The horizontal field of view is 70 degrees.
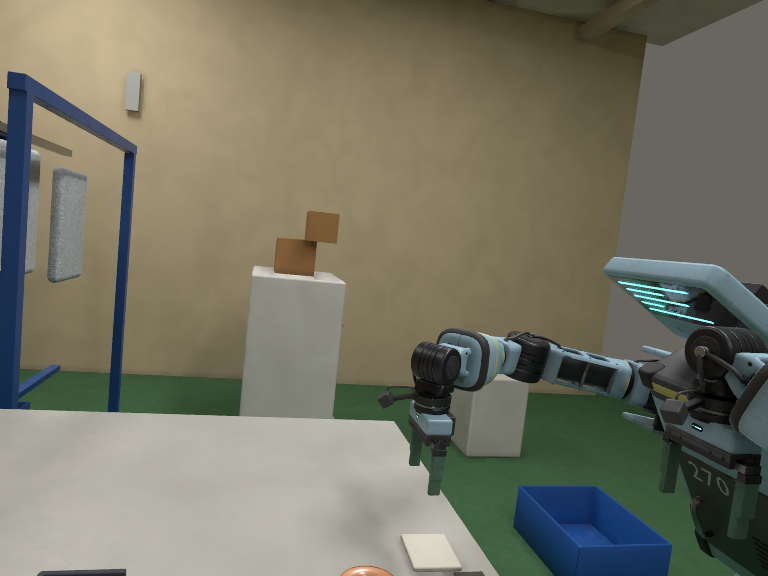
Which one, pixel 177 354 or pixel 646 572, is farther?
pixel 177 354

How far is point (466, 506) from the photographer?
115.37 inches

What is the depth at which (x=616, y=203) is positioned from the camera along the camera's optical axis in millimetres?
5521

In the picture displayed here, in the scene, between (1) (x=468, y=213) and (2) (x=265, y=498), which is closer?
(2) (x=265, y=498)

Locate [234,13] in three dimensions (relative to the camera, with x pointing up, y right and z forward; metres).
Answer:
(2.297, -1.251, 4.559)

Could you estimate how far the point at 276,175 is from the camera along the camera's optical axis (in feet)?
15.66

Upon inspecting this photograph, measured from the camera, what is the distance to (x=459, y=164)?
512.1cm

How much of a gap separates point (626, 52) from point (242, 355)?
15.441 feet

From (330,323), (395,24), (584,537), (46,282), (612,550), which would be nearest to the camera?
(612,550)

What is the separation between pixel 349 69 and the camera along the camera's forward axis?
4.81 meters

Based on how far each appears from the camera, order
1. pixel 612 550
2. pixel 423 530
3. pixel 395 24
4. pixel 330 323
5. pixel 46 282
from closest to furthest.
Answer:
1. pixel 423 530
2. pixel 612 550
3. pixel 330 323
4. pixel 46 282
5. pixel 395 24

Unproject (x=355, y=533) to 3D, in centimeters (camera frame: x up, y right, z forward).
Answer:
(-47.5, -5.5, 105.5)

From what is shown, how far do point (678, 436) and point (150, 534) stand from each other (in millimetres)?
888

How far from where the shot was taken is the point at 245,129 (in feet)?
15.34

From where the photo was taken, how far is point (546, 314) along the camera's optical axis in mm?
5484

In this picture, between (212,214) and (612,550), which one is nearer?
(612,550)

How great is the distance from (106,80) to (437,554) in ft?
15.32

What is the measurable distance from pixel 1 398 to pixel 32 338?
10.605ft

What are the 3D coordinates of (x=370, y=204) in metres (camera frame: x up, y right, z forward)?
(0.763, -0.123, 4.979)

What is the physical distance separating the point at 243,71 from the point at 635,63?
3.79 meters

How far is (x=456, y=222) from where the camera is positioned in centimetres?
517.5

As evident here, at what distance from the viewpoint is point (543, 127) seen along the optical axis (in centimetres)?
526.3

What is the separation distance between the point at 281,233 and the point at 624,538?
3.47m
